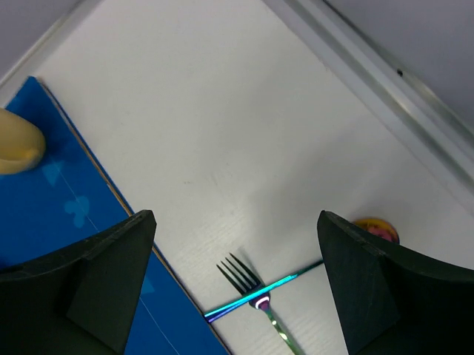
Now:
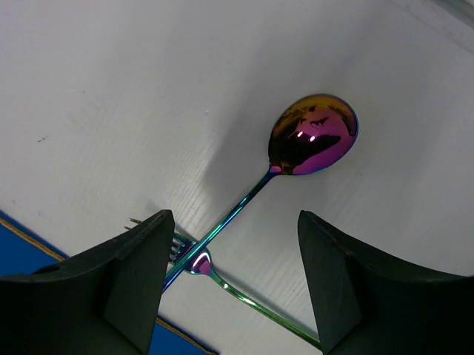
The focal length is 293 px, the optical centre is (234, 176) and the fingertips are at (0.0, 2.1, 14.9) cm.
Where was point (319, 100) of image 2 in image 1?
[378, 222]
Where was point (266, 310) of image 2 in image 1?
[292, 345]
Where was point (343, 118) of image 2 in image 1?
[391, 238]
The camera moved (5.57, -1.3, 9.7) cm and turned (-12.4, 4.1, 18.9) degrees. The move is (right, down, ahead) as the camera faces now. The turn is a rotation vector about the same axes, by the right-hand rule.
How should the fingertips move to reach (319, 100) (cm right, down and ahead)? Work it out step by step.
Match in image 1: (378, 222)
Lens distortion: small
With the camera's turn undone = (378, 222) rotated by (12.4, -4.1, -18.9) degrees = (351, 114)
Disparity in x = 351 - 319 = 32 px
Pixels from centre = 351 - 234 = 117 px
Depth = (focal length * move right - pixels from centre * move ahead) / disparity = (293 * 5.57 - 117 * 9.7) / 32 = (1632.01 - 1134.9) / 32 = 497.11 / 32 = 15.5 cm
Right of the camera = (x - centre x) * depth / focal length = (319 - 234) * 15.5 / 293 = 4.5 cm
Down from the camera = (y - centre y) * depth / focal length = (100 - 176) * 15.5 / 293 = -4.0 cm
From the fingertips = (right, down, depth) - fingertips = (4.5, -4.0, 15.5) - (0.0, 2.1, 14.9) = (4.5, -6.1, 0.6) cm
If I closed now, would that point be between the fingertips? no
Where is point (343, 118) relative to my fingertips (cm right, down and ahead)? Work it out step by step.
Match in image 1: (391, 238)
Lens distortion: small, but there's too little parallax to triangulate reliably
Depth ≈ 14.9 cm
Right of the camera = (x - centre x) * depth / focal length = (343 - 234) * 14.9 / 293 = 5.5 cm
Down from the camera = (y - centre y) * depth / focal length = (118 - 176) * 14.9 / 293 = -2.9 cm
From the fingertips = (right, down, depth) - fingertips = (5.5, -2.9, 14.9) - (0.0, 2.1, 14.9) = (5.5, -5.0, 0.0) cm
If I closed now, would that point be between the fingertips? no
